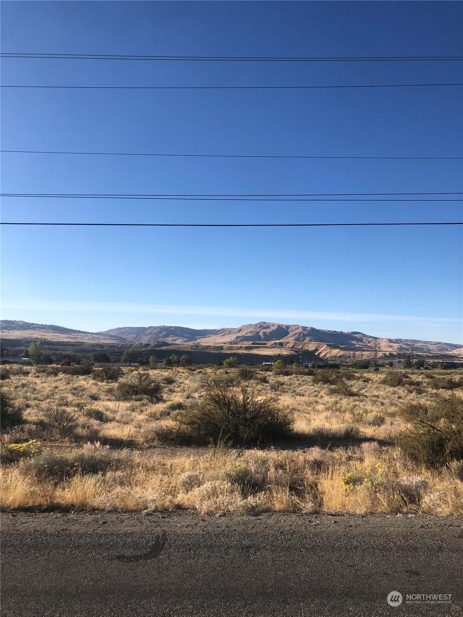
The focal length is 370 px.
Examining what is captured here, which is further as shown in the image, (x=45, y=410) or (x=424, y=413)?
(x=45, y=410)

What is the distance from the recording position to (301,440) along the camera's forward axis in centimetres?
1299

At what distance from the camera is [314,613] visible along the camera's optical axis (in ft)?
11.0

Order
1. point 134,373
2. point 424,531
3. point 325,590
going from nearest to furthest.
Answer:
point 325,590, point 424,531, point 134,373

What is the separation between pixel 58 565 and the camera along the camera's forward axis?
13.5ft

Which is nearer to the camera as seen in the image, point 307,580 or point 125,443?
point 307,580

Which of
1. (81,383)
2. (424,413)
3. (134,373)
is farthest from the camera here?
(134,373)

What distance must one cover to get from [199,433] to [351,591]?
367 inches

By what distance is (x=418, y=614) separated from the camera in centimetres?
338

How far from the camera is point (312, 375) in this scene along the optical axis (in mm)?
50562

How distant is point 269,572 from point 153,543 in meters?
1.53

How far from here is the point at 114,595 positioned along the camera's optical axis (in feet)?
11.8

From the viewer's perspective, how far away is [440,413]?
974cm

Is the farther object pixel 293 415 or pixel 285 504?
pixel 293 415

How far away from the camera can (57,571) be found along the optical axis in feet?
13.1

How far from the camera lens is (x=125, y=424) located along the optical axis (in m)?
14.8

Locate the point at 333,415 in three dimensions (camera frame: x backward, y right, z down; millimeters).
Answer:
(-17328, 4795, 4993)

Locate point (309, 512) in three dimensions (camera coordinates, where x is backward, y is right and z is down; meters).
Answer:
(-5.89, 1.24, 3.24)

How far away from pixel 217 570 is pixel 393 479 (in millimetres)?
4609

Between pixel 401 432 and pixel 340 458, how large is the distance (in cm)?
195

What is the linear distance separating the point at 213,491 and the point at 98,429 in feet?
26.3

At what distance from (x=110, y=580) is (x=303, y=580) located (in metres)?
1.99

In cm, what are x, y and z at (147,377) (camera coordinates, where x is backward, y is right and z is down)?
(-2703, -616, 503)
